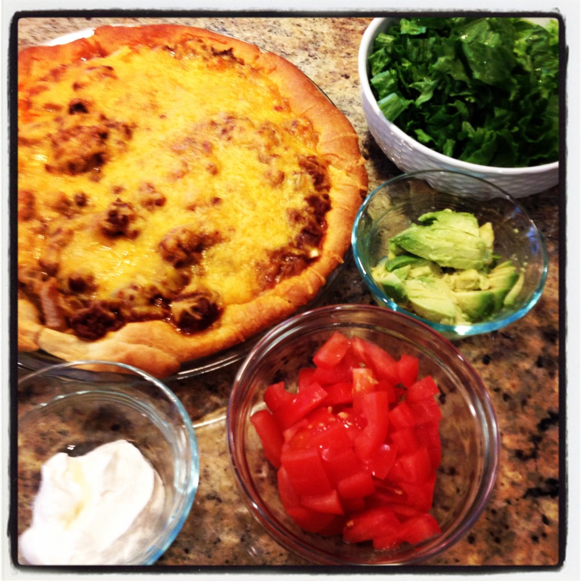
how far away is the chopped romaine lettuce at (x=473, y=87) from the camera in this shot I'd say 47.2 centimetres.
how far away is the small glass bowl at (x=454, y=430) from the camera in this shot I'd say 43.8 centimetres.
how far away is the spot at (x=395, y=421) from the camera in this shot I'd say 41.6 centimetres.
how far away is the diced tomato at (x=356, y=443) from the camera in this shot I'd say 40.8 centimetres.
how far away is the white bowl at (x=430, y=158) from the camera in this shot I'd say 46.8 centimetres.
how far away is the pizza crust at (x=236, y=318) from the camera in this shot I'd say 45.0 centimetres.
